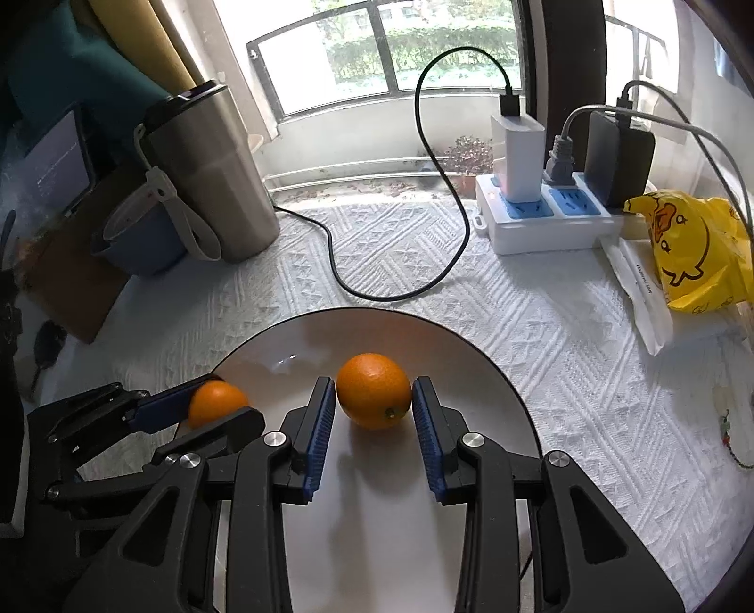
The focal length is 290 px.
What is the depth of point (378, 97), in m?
1.37
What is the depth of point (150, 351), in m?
0.21
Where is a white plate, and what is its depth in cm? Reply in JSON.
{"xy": [372, 543], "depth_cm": 9.6}
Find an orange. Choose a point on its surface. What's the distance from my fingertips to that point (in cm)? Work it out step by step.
Where the fingertips would meet: pixel (375, 388), depth ≈ 12.9 cm
Orange: pixel (372, 388), depth ≈ 11.2 cm
Forward = object depth − fingertip depth = 11.2 − 12.9 = -1.7 cm
Right of the fingertips ≈ -0.1 cm
Down from the fingertips ≈ -0.5 cm
Total distance = √(forward² + right² + down²) = √((-1.7)² + (-0.1)² + (-0.5)²) = 1.8 cm
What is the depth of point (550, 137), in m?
0.20
